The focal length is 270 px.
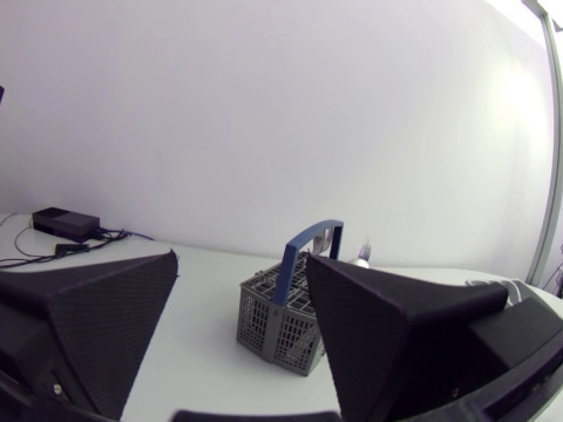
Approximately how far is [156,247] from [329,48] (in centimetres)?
80.9

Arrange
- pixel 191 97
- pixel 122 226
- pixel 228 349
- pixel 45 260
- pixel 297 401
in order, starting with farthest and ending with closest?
pixel 122 226
pixel 191 97
pixel 45 260
pixel 228 349
pixel 297 401

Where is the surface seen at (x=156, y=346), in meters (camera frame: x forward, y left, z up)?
(0.363, 0.198, -0.228)

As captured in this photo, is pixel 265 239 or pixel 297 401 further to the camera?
pixel 265 239

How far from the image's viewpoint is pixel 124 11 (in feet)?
1.98

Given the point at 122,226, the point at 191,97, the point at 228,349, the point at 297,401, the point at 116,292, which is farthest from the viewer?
the point at 122,226

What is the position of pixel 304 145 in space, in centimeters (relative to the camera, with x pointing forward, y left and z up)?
(76.1, -6.9, 18.9)

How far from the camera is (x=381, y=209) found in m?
0.82

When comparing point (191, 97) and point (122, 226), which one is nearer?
point (191, 97)

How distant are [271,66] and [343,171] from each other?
38.3 centimetres

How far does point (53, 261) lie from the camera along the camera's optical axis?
0.49m

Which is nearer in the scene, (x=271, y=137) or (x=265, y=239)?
(x=271, y=137)

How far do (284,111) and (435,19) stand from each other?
721 mm

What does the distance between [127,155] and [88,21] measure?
0.58m

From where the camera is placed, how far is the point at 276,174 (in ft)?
2.54

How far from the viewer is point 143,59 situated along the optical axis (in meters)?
0.66

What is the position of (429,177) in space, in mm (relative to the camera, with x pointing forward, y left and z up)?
(810, -514, 105)

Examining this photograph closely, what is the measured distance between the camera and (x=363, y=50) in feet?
2.30

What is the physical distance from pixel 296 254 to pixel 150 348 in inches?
11.12

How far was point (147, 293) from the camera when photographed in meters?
0.08

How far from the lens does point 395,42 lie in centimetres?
69.8

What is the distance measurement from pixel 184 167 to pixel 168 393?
2.060ft

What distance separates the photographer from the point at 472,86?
0.74 m
